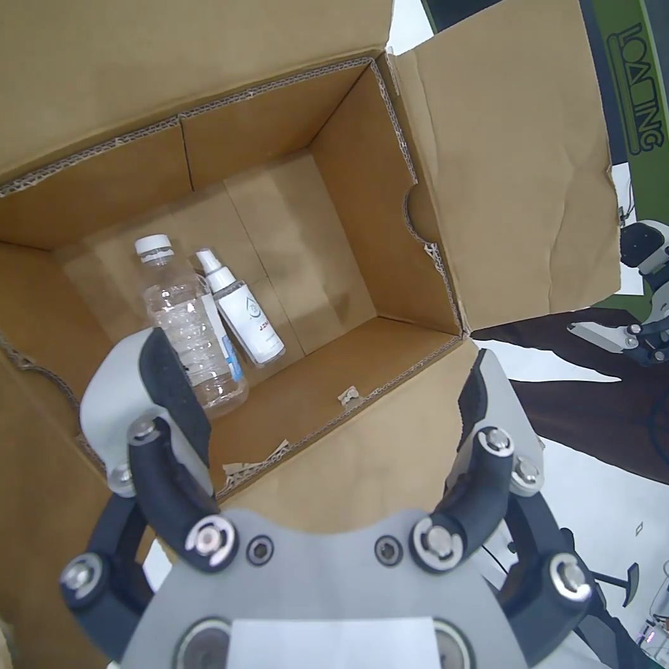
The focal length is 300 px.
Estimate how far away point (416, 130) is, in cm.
22.1
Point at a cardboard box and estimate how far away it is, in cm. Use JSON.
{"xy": [346, 191], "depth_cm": 32.6}
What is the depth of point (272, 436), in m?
0.255
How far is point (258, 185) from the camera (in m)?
0.337
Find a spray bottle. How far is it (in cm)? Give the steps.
Position in the image: (244, 317)
Opposite edges: (202, 249), (272, 360)
Span in pixels = √((272 - 202)² + (360 - 249)²) = 131 px
Actual span ≈ 13.8 cm
Depth = focal length × actual span / span in pixels = 300 × 13.8 / 131 = 31.6 cm
